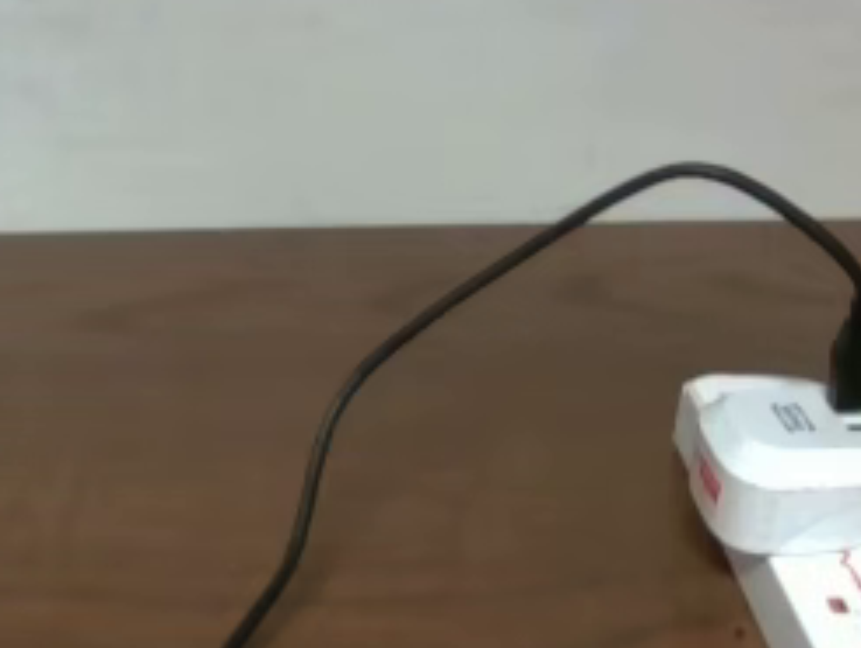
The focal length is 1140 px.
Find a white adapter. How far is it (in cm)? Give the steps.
Location: (817, 478)
Edge pixels: (813, 383), (813, 551)
Size in pixels = 551 − 383 = 168 px
Physical size ≈ 5.1 cm
Distance from the camera = focal length × physical size ÷ size in pixels = 1140 × 5.1 ÷ 168 = 34.6 cm
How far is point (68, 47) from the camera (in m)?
0.573
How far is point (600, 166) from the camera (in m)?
0.600
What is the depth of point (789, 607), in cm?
31.9
